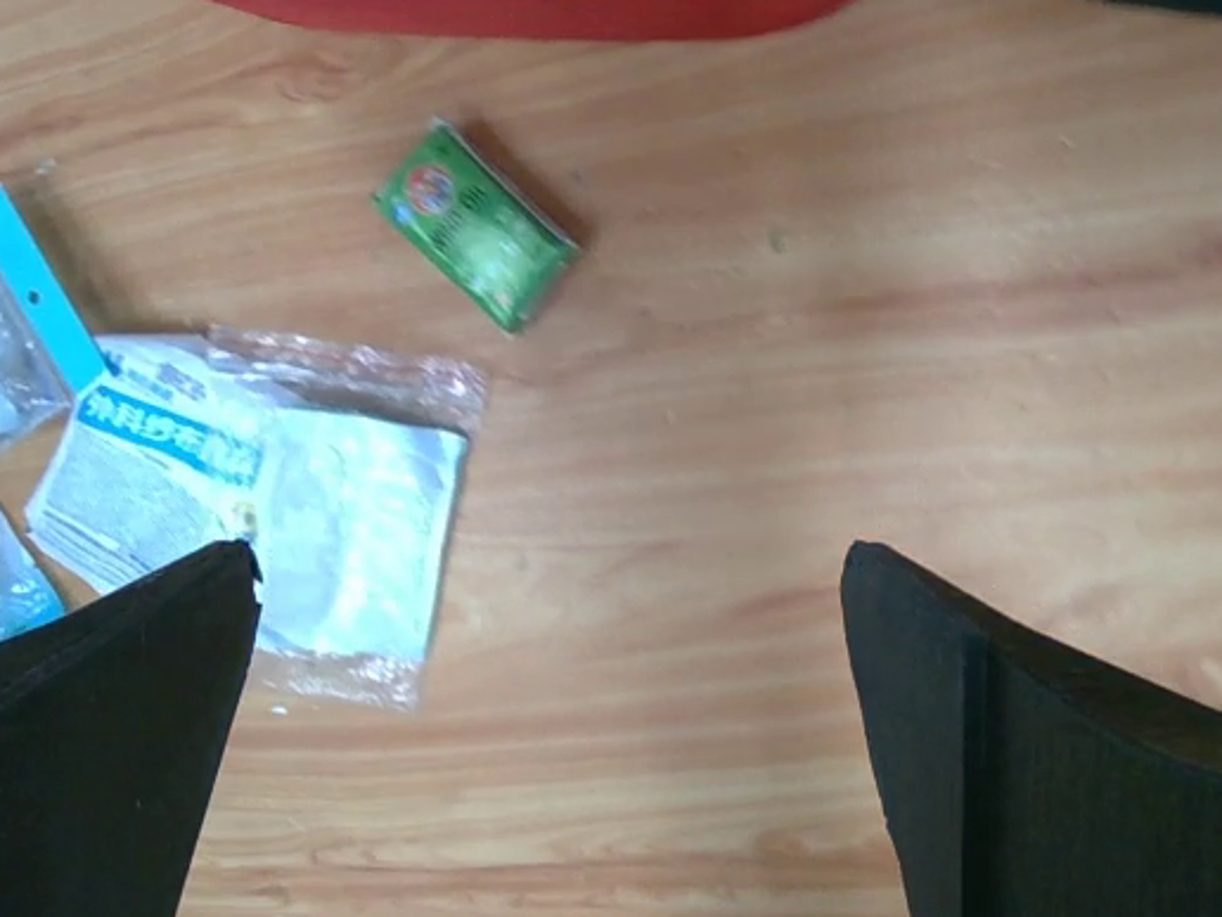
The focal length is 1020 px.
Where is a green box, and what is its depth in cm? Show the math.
Pixel: (479, 226)
Endpoints: (405, 160), (548, 294)
Size in pixels = sqrt((548 - 405)**2 + (294 - 160)**2) = 196 px
True size ~ 6.1 cm
Depth = focal length * true size / size in pixels = 1020 * 6.1 / 196 = 31.7 cm
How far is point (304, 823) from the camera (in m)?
0.399
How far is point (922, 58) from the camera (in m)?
0.294
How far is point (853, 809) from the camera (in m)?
0.347
